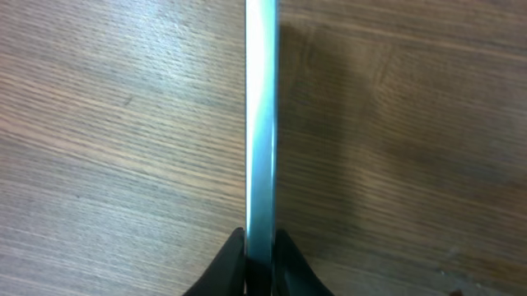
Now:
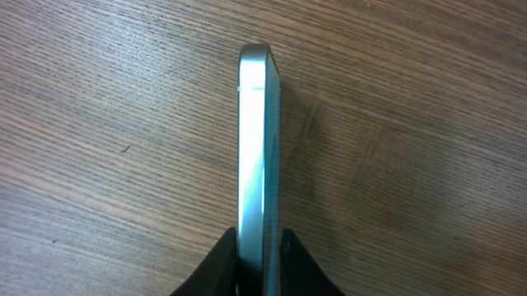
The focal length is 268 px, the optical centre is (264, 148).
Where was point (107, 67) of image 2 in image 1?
[100, 19]
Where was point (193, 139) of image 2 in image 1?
[191, 83]
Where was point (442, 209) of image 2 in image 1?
[471, 134]
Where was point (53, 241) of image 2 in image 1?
[78, 196]
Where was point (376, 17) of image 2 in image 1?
out of view
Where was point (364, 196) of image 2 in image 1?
[377, 126]
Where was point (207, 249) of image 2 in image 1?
[218, 195]
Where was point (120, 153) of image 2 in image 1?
[124, 106]
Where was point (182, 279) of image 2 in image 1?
[197, 226]
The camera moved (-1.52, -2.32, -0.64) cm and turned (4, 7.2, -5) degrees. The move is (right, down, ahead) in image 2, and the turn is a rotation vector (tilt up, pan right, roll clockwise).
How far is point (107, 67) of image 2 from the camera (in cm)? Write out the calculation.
In image 1: (100, 19)
Lens distortion: small
With the camera's turn undone = (100, 19) rotated by (-4, -7.2, 5) degrees = (69, 16)
Shift in y = 16 - 67 = -51 px
Pixels from centre = 16 - 148 = -132 px
Depth = (focal length * move down - pixels from centre * move ahead) / shift = (268 * (-2.32) - (-132) * (-0.64)) / (-51) = (-621.76 - 84.48) / (-51) = -706.24 / (-51) = 13.8 cm
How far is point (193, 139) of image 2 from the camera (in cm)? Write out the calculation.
In image 1: (191, 83)
Lens distortion: small
With the camera's turn undone = (191, 83) rotated by (-4, -7.2, 5) degrees = (160, 92)
Shift in y = 92 - 139 = -47 px
Pixels from centre = 92 - 148 = -56 px
Depth = (focal length * move down - pixels from centre * move ahead) / shift = (268 * (-2.32) - (-56) * (-0.64)) / (-47) = (-621.76 - 35.84) / (-47) = -657.6 / (-47) = 14.0 cm
